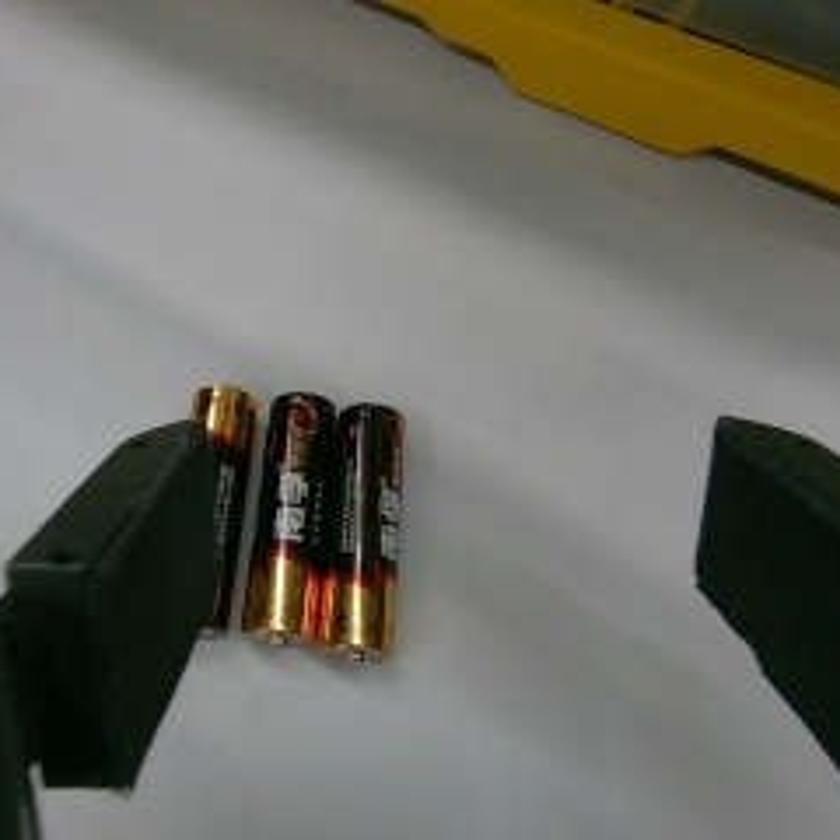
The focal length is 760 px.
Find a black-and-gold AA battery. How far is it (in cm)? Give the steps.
Position in the image: (355, 603)
Edge pixels: (353, 657), (375, 406)
Size in the image = sqrt((375 - 353)**2 + (657 - 406)**2) = 252 px
Actual size ~ 4.9 cm
Distance = focal length * actual size / size in the image = 760 * 4.9 / 252 = 14.8 cm
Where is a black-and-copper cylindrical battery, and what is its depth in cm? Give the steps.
Position in the image: (299, 463)
Edge pixels: (279, 640), (310, 394)
Size in the image = sqrt((310 - 279)**2 + (640 - 394)**2) = 248 px
Actual size ~ 4.9 cm
Distance = focal length * actual size / size in the image = 760 * 4.9 / 248 = 15.0 cm
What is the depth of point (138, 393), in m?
0.170
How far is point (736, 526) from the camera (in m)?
0.092
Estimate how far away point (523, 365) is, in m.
0.171
